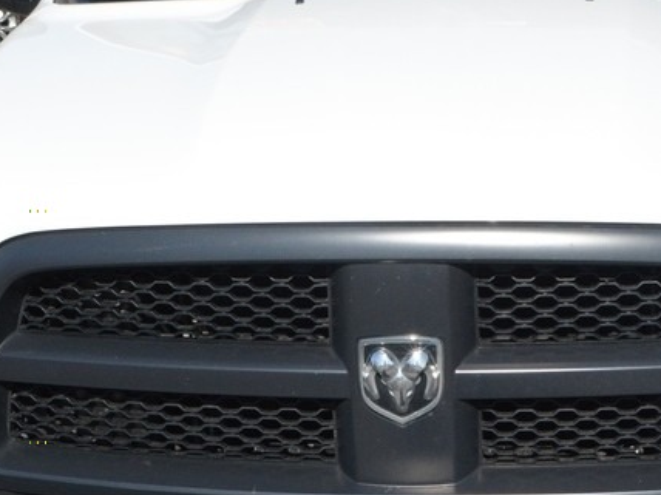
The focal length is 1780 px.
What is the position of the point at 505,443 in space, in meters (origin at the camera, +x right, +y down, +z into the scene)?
(0.27, 0.30, 2.73)

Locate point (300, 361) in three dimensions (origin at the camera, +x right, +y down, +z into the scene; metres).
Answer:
(-0.04, 0.17, 2.70)

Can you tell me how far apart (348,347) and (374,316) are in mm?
65

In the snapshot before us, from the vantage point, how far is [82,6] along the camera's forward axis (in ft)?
13.4

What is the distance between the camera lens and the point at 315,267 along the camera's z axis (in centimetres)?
269

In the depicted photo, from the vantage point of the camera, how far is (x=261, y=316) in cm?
276

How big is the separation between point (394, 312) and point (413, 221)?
0.14m

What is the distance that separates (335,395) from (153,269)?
34cm

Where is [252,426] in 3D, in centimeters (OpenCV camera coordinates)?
(-12, 28, 281)

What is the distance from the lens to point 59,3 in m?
4.19

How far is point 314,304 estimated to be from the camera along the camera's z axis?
273 centimetres

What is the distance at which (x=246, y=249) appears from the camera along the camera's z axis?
2685mm

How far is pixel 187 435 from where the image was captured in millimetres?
2842

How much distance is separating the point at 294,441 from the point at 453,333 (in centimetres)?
33

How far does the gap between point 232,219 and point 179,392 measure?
0.28 meters

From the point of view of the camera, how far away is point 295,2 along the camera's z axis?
377cm

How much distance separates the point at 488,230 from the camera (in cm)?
262

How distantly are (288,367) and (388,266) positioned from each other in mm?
223
